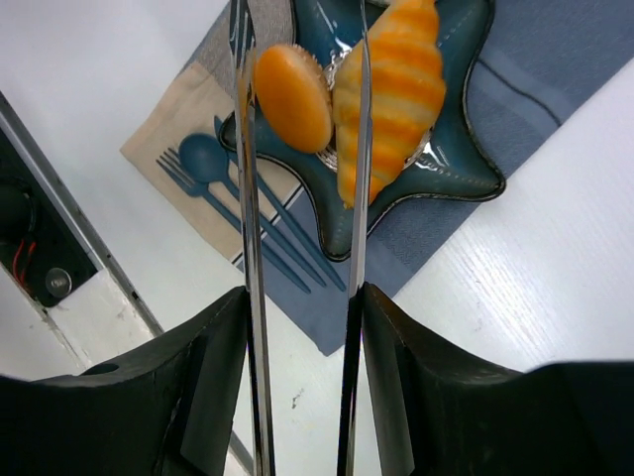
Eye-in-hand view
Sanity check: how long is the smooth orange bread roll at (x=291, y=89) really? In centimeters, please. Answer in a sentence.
In the real world, the longest dimension of the smooth orange bread roll at (x=291, y=89) is about 7.8 centimeters.
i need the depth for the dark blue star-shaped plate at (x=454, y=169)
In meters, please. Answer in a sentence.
The depth of the dark blue star-shaped plate at (x=454, y=169) is 0.296 meters.
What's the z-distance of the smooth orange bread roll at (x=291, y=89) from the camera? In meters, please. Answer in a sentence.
Seen from the camera, the smooth orange bread roll at (x=291, y=89) lies at a depth of 0.262 meters.
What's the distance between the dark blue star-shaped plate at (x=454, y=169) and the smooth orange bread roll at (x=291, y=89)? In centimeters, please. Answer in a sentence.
The dark blue star-shaped plate at (x=454, y=169) and the smooth orange bread roll at (x=291, y=89) are 13.4 centimeters apart.
